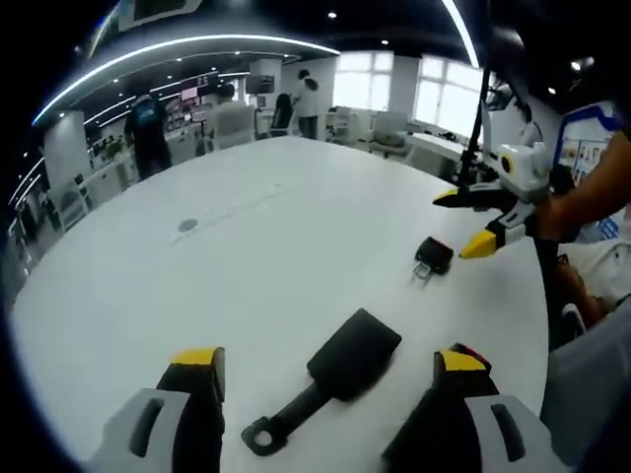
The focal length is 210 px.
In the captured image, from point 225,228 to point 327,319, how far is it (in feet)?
0.749

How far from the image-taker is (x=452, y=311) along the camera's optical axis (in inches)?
8.41

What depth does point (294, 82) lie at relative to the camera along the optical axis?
3813mm

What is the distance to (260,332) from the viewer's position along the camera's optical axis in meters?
0.187

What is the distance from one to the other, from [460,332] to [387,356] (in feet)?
0.360

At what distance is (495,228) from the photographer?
0.638 ft

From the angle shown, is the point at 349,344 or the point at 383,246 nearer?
the point at 349,344

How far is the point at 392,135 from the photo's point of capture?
3.020 metres

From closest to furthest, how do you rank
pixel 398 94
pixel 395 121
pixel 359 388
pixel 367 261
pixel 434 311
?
pixel 359 388 → pixel 434 311 → pixel 367 261 → pixel 395 121 → pixel 398 94

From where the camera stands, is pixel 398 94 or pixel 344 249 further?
pixel 398 94

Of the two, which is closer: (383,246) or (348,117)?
(383,246)

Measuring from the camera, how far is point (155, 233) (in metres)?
0.296

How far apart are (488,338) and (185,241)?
1.477 feet

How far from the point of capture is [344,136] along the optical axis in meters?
4.047

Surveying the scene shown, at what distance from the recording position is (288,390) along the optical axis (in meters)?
0.146

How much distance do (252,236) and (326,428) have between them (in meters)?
0.267

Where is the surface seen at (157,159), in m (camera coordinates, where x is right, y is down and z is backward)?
(-1.729, -0.984, -1.468)

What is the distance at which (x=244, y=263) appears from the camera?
257 mm

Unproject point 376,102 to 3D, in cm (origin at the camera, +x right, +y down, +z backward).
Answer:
(119.9, -355.5, -385.9)

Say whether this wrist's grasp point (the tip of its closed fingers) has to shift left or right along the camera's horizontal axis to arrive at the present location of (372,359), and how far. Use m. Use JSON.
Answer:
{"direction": "right", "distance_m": 0.034}

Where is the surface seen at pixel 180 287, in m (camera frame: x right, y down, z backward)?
(-0.181, 0.041, -0.216)

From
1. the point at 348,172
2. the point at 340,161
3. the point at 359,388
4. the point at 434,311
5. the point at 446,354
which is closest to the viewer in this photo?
the point at 446,354

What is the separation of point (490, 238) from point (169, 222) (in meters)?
0.524

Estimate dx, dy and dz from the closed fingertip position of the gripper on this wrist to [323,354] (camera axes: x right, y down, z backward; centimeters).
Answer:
(-0.4, 1.9, -3.5)

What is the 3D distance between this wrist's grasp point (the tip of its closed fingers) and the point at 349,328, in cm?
5.3

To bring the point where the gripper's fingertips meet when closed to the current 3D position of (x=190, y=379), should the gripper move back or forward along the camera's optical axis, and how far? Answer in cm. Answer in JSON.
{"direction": "back", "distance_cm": 5.3}

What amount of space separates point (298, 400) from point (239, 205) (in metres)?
0.349
